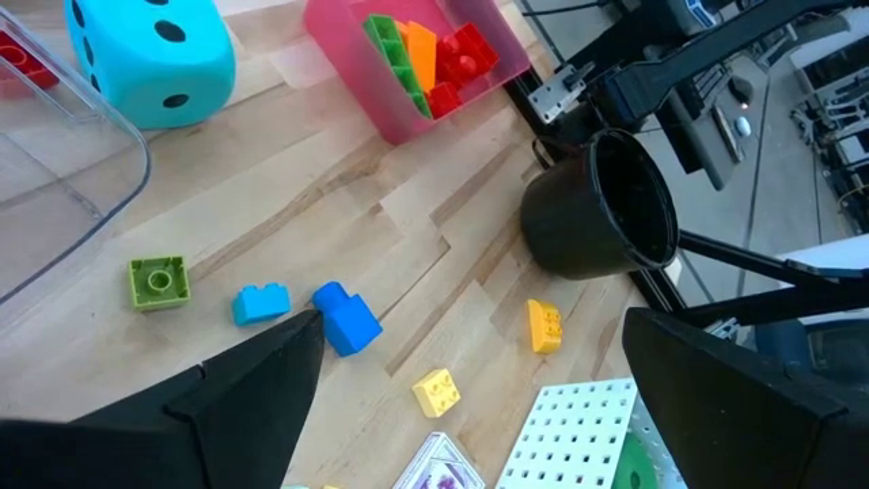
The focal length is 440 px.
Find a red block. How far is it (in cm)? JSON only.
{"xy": [466, 53], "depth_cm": 56.1}
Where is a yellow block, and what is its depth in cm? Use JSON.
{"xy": [436, 391], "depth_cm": 39.5}
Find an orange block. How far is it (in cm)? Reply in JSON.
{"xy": [421, 42], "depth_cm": 50.9}
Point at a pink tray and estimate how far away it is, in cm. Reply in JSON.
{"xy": [390, 120], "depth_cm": 45.4}
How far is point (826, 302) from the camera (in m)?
0.564
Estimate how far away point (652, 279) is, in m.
0.724
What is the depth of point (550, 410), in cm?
46.0
